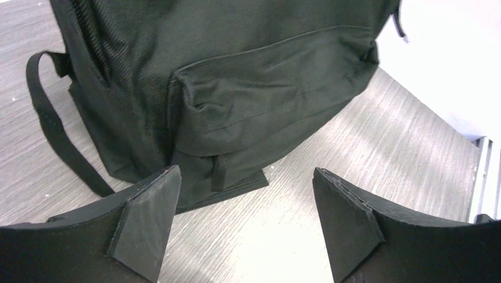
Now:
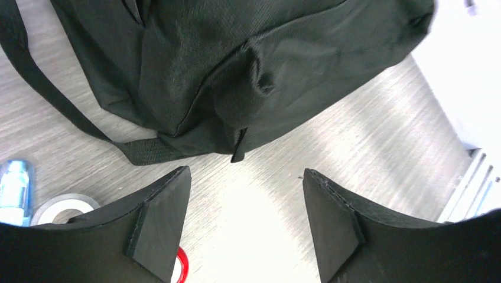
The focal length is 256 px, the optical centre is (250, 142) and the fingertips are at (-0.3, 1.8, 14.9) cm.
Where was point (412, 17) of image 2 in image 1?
[360, 54]
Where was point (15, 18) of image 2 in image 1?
[52, 110]
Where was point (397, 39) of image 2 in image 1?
[353, 73]
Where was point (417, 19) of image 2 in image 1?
[365, 54]
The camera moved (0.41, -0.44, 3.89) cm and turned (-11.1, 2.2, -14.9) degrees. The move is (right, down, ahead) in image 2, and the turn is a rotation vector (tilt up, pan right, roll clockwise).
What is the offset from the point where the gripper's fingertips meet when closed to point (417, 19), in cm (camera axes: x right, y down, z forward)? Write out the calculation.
Same point in image 1: (365, 54)
Lens distortion: too large to triangulate
Depth by eye ≈ 22.6 cm
Right of the camera ≈ 15.0 cm
Down from the camera ≈ -11.0 cm
From the fingertips = (right, down, depth) − fingertips = (15.0, -11.0, 22.6) − (-0.3, 1.8, 14.9) = (15.3, -12.8, 7.7) cm
Would closing now pinch that exact spot? no
